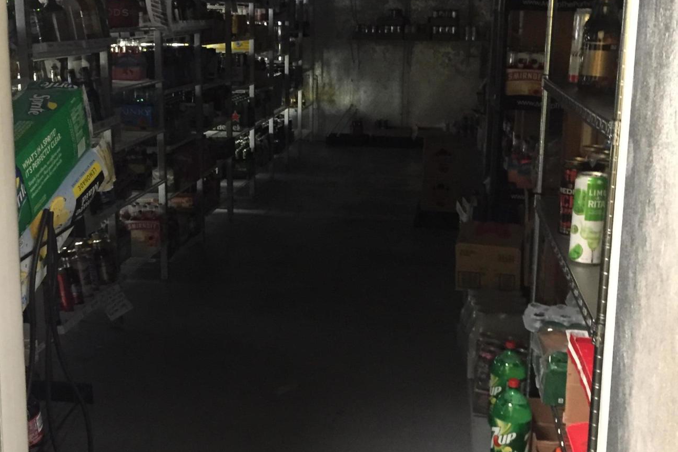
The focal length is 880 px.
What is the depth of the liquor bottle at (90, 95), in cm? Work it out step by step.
Edges: (83, 66), (100, 121)
Actual size ≈ 26.0 cm
Size in pixels = sqrt((100 - 83)^2 + (121 - 66)^2) = 58 px
Depth = focal length * actual size / size in pixels = 880 * 26.0 / 58 = 394.5 cm
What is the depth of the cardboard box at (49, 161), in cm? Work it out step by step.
Edges: (28, 86), (34, 220)
Actual size ≈ 26.6 cm
Size in pixels = sqrt((34 - 28)^2 + (220 - 86)^2) = 134 px
Depth = focal length * actual size / size in pixels = 880 * 26.6 / 134 = 174.7 cm
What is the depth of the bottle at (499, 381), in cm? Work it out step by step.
Edges: (511, 340), (491, 424)
Actual size ≈ 27.6 cm
Size in pixels = sqrt((511 - 491)^2 + (424 - 340)^2) = 86 px
Depth = focal length * actual size / size in pixels = 880 * 27.6 / 86 = 282.4 cm
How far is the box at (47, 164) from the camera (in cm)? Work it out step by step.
Edges: (29, 85), (36, 217)
Actual size ≈ 26.3 cm
Size in pixels = sqrt((36 - 29)^2 + (217 - 85)^2) = 132 px
Depth = focal length * actual size / size in pixels = 880 * 26.3 / 132 = 175.3 cm
